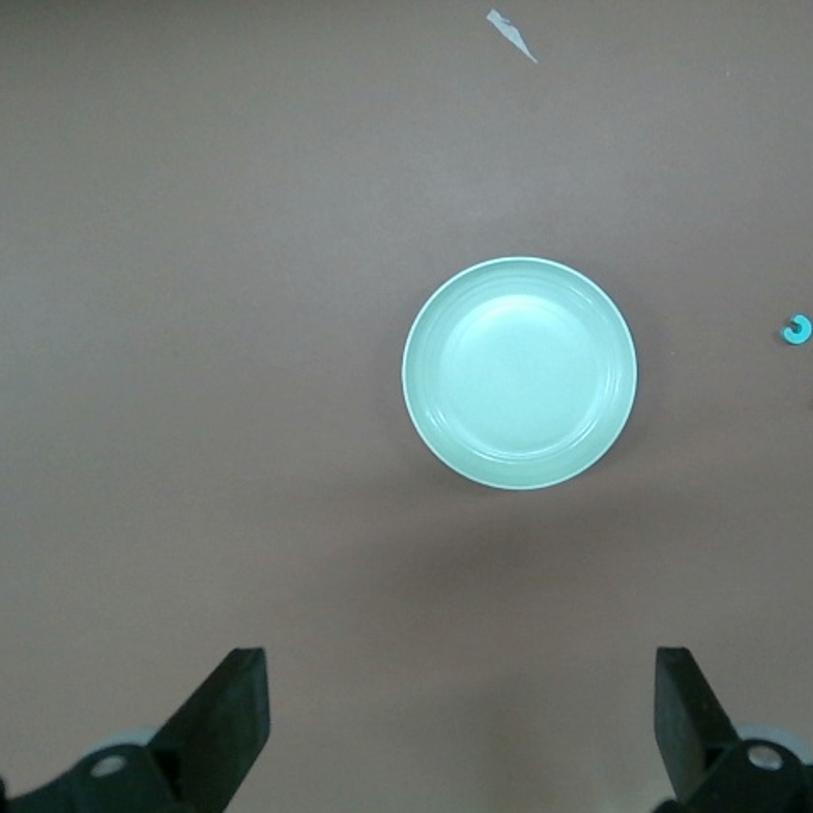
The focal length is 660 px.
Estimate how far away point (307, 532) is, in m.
0.597
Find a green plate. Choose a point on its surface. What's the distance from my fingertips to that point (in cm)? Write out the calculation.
Where the fingertips would meet: at (463, 662), depth ≈ 16.4 cm
Green plate: at (520, 351), depth ≈ 57.1 cm
Ahead = object depth - fingertip depth = 57.1 - 16.4 = 40.7 cm
Right of the fingertips ≈ 2.4 cm
Down from the fingertips ≈ -11.6 cm
Straight-line distance = √(ahead² + right² + down²) = √(40.7² + 2.4² + (-11.6)²) = 42.4 cm
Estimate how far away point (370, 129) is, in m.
0.543
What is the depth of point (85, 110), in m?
0.537
